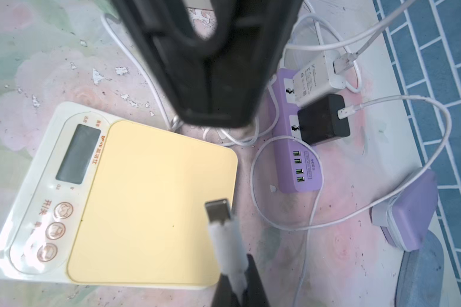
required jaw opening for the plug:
12 mm.
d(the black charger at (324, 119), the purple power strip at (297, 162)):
61 mm.
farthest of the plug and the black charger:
The black charger.
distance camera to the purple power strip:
266 mm.
